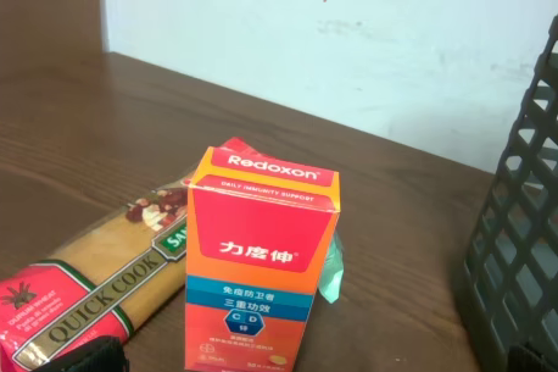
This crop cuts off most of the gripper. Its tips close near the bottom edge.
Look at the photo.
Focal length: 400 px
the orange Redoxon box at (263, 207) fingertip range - 94 mm
